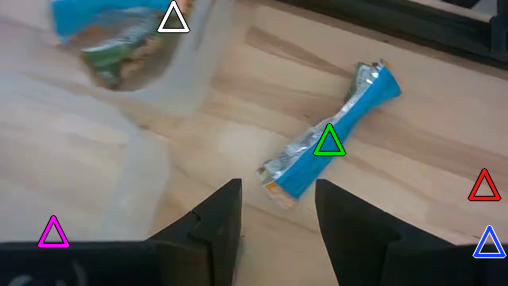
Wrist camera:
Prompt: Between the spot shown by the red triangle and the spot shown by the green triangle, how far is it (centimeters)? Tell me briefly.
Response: Just about 12.7 centimetres.

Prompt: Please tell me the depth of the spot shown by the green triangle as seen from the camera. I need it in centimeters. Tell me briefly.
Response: I'd say 19.2 centimetres.

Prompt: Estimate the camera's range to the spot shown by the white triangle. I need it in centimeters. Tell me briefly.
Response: Roughly 19.8 centimetres.

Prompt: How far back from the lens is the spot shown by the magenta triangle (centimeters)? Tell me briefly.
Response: The depth is 20.9 centimetres.

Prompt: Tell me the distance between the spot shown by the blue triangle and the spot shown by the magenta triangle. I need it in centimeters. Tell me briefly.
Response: 34.1 centimetres or so.

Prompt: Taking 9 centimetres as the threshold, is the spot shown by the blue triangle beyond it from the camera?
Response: Yep.

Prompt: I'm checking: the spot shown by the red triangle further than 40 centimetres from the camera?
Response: Nope.

